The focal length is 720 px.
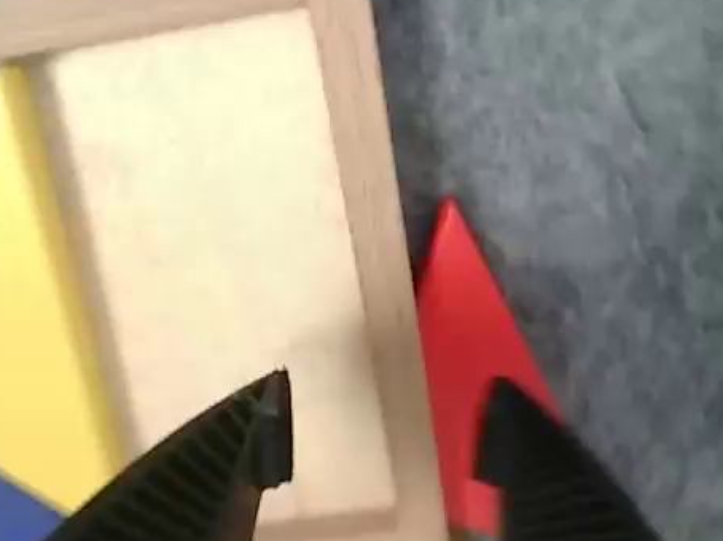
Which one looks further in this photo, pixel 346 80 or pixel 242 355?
pixel 242 355

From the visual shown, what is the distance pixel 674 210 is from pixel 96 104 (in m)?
0.115

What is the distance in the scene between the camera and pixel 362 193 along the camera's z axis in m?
0.137

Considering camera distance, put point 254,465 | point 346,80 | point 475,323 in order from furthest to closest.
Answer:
point 475,323 → point 346,80 → point 254,465

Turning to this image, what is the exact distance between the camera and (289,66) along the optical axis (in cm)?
13.2

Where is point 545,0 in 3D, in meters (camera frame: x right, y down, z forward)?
(0.034, -0.049, 0.133)

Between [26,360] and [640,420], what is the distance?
0.437 ft

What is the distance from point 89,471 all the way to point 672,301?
130 mm

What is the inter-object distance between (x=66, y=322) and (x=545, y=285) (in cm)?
9.9

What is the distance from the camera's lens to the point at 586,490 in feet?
0.324

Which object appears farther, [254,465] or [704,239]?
[704,239]

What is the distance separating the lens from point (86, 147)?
135 mm

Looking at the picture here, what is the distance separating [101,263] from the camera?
0.142m

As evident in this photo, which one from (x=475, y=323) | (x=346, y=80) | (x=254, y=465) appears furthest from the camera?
(x=475, y=323)

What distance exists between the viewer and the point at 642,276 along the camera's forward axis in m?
0.152

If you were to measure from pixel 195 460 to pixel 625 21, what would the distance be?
0.356 ft

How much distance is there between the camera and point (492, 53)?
13.6 centimetres

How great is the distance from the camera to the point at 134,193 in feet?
0.453

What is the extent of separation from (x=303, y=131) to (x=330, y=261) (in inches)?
1.05

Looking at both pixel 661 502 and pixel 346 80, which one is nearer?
pixel 346 80

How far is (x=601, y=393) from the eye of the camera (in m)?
0.160

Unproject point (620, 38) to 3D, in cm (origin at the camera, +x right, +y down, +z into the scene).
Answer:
(4.8, -4.3, 13.6)

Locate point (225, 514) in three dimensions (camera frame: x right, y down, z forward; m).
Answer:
(-0.018, 0.032, 0.093)
